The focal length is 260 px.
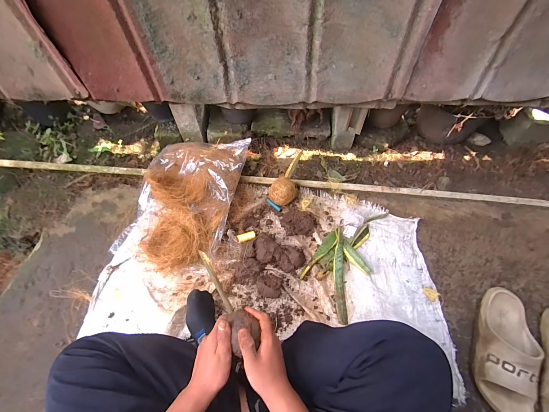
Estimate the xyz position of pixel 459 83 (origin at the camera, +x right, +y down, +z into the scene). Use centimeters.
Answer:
(45.3, -29.9, 63.8)

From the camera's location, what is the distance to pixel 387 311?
697 millimetres

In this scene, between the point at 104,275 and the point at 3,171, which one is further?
the point at 3,171

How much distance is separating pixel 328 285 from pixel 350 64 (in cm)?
56.8

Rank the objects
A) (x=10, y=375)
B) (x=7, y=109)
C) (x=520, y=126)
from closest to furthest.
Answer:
(x=10, y=375)
(x=520, y=126)
(x=7, y=109)

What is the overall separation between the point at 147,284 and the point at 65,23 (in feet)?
2.118

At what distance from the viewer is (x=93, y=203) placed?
0.850 m

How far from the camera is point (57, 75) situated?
67.1 centimetres

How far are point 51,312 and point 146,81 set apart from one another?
64.3 cm

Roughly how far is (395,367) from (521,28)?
712mm

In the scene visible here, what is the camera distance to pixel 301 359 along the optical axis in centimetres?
49.7

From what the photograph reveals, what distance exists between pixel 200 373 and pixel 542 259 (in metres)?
0.987

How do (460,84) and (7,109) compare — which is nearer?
(460,84)

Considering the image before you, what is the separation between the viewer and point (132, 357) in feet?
1.516

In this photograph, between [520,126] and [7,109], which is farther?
[7,109]

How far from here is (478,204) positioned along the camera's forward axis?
85.9 centimetres

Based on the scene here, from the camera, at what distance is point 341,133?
35.36 inches

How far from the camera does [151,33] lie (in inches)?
22.84

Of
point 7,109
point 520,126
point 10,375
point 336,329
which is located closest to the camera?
point 336,329

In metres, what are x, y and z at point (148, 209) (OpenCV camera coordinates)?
(-0.384, 0.010, 0.794)

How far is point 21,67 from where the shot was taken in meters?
0.671

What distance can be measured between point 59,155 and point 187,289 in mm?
697

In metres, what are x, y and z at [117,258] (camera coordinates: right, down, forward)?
(-0.444, 0.150, 0.741)
